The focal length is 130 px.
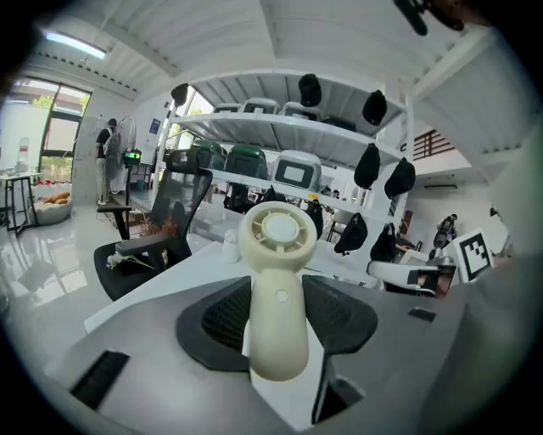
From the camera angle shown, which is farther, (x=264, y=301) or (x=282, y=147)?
(x=282, y=147)

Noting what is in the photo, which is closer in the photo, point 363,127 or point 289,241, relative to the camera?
point 289,241

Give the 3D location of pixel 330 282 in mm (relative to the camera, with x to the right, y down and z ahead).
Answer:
(40, 48, 83)

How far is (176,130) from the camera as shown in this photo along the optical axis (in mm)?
3494

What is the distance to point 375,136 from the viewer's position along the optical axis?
3.382ft

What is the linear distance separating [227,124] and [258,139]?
351 mm

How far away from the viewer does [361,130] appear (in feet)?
3.45

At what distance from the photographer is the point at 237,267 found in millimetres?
492

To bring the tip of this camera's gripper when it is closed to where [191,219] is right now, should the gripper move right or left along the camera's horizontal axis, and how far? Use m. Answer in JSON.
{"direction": "left", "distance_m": 0.497}

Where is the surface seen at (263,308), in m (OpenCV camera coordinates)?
(-0.008, 0.061, 0.074)

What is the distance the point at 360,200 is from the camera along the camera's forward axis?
1.17 m

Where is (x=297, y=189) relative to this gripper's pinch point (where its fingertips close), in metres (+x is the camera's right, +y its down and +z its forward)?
(0.120, -0.206, 0.605)

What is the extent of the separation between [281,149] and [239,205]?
2.909 ft

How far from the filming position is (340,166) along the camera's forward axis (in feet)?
3.92

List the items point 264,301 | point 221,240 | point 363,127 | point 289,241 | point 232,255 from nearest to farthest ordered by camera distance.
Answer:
point 264,301 → point 289,241 → point 232,255 → point 221,240 → point 363,127

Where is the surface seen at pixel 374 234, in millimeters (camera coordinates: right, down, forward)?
(928, 163, 1012)

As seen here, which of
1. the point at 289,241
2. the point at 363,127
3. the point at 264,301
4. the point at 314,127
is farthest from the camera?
the point at 363,127

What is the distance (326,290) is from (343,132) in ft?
2.80

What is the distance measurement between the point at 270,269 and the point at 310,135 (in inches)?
38.81

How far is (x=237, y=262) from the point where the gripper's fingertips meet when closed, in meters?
0.47

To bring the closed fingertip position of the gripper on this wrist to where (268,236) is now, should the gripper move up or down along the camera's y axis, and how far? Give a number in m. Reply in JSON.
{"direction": "up", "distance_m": 0.038}

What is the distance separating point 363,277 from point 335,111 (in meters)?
1.43

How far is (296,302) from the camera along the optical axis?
0.08 meters

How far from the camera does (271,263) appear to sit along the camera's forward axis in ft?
0.30

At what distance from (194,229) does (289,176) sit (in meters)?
1.63

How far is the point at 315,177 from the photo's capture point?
0.76 metres

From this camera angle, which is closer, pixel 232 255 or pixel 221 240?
pixel 232 255
